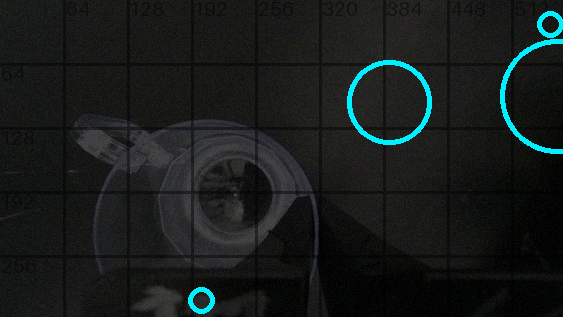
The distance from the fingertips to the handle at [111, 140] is 5.0 inches.
